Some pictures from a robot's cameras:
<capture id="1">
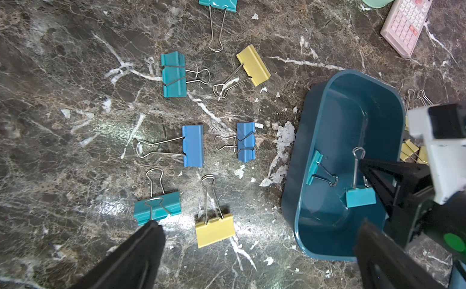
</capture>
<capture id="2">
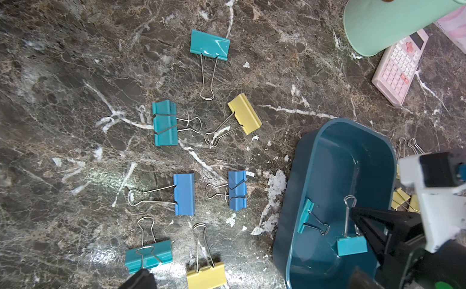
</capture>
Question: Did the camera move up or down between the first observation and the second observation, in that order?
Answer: up

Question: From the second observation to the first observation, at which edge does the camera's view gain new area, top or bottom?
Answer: bottom

